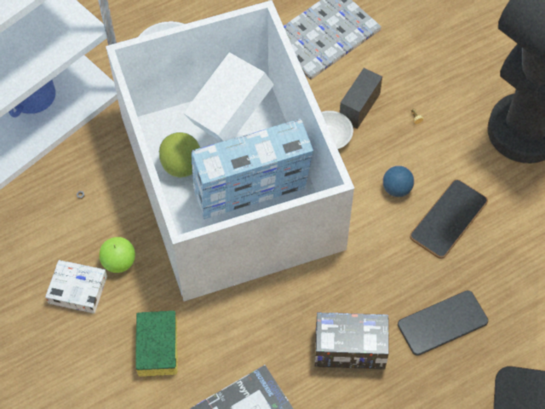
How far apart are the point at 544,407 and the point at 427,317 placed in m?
0.241

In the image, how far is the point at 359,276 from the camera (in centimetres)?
193.2

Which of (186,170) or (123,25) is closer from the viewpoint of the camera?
(186,170)

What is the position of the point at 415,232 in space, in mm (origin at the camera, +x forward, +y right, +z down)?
(1964, 252, 49)

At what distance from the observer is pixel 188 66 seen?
200.7cm

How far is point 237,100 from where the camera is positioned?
6.060 feet

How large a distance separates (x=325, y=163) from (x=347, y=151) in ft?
0.672

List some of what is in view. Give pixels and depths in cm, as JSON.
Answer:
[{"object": "block", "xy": [361, 96], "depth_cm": 204.1}, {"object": "box", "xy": [352, 341], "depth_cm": 179.8}]

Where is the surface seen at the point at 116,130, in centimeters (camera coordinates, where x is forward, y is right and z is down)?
(207.9, -29.2, -13.8)

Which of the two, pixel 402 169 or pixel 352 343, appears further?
pixel 402 169

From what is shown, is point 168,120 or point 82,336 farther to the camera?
point 168,120

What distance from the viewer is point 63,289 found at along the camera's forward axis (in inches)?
74.49

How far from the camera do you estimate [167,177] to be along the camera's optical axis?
202.6 centimetres

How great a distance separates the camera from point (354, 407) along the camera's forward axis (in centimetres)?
181.8

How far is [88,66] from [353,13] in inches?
20.89

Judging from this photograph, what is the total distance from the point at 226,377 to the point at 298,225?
281 millimetres

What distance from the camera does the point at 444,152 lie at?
2052 millimetres

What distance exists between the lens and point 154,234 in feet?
6.473
